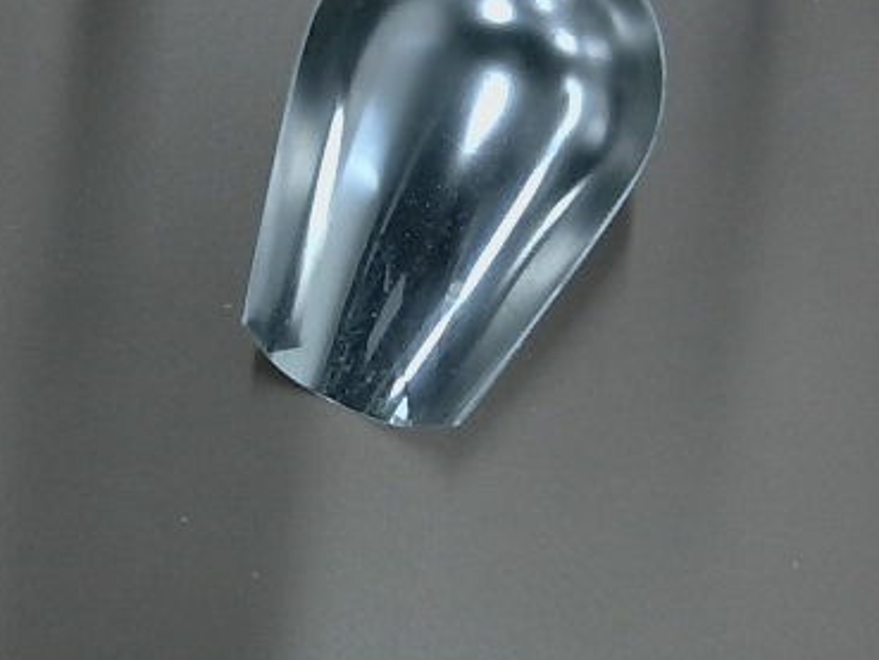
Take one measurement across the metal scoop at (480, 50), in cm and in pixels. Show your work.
Actual size ≈ 9.5 cm
Edges: (321, 0), (661, 107)
Size in the image = sqrt((661 - 321)^2 + (107 - 0)^2) = 356 px
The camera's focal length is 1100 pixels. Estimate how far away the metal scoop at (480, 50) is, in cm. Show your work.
Depth = focal length * actual size / size in the image = 1100 * 9.5 / 356 = 29.4 cm
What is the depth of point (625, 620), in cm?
32.4
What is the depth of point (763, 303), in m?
0.33
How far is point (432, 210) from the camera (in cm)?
29.9
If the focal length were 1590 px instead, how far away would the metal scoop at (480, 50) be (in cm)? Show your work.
Depth = focal length * actual size / size in the image = 1590 * 9.5 / 356 = 42.4 cm
